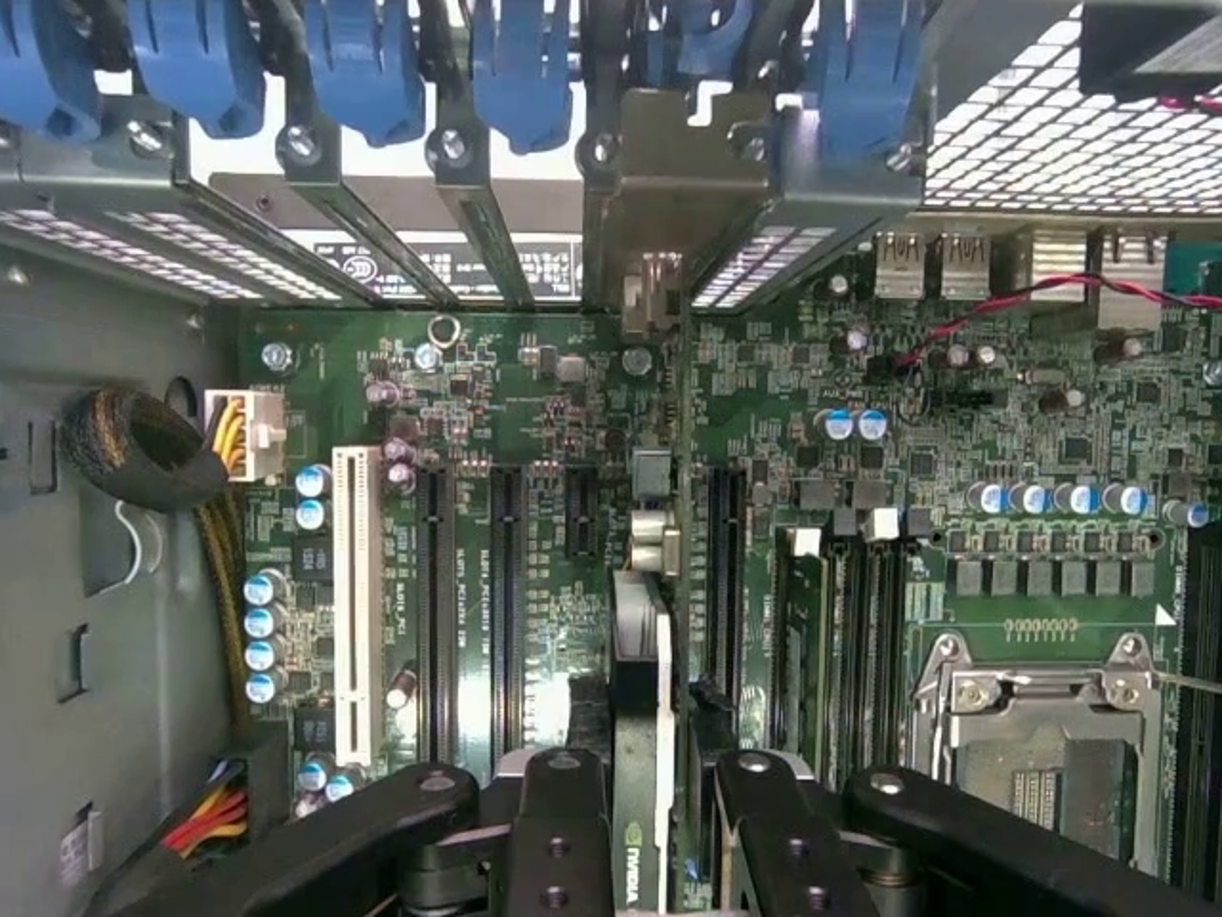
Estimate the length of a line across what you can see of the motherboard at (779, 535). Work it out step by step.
Actual size ≈ 26.5 cm
Endpoints: (278, 477), (1186, 583)
Size in the image = √((1186 - 278)² + (583 - 477)²) = 914 px
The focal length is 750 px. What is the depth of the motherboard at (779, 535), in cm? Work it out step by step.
Depth = focal length · actual size / size in the image = 750 · 26.5 / 914 = 21.7 cm
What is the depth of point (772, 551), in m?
0.21
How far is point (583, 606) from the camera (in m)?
0.21
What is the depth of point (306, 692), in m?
0.21
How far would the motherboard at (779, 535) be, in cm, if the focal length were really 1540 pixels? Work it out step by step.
Depth = focal length · actual size / size in the image = 1540 · 26.5 / 914 = 44.6 cm
